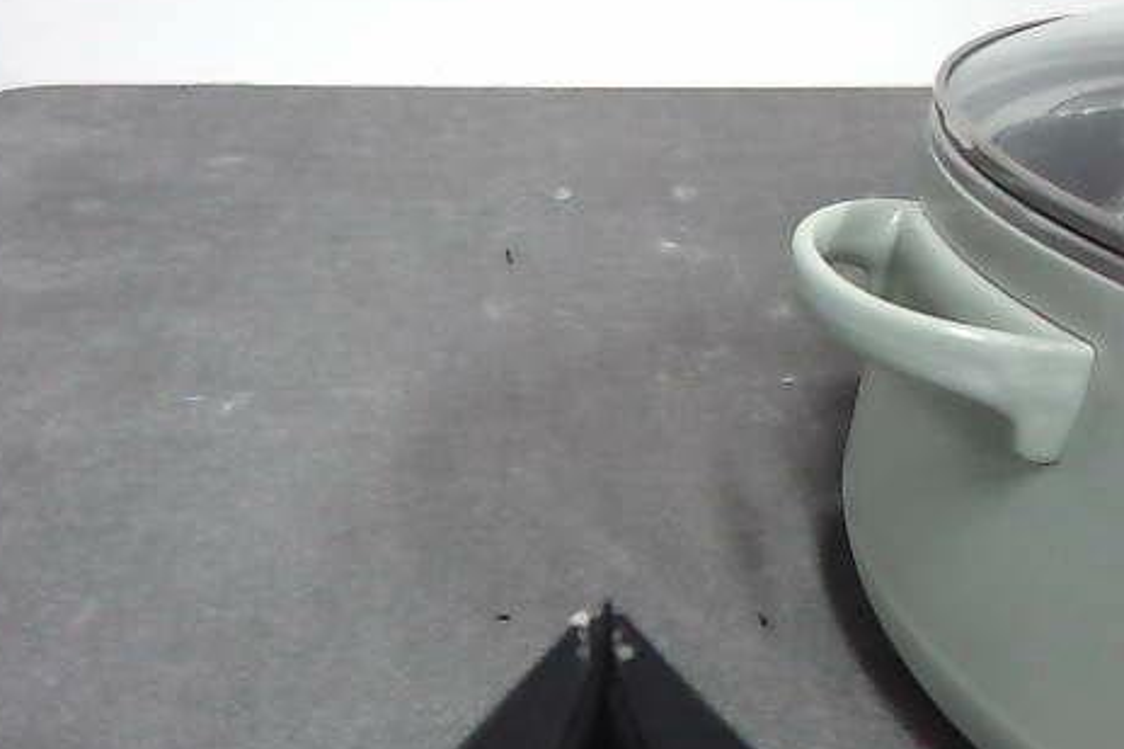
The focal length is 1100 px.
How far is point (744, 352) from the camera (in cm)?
43.4
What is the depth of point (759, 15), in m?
0.728
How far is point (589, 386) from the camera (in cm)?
40.9
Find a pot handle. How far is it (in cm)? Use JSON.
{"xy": [1023, 367], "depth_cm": 19.2}
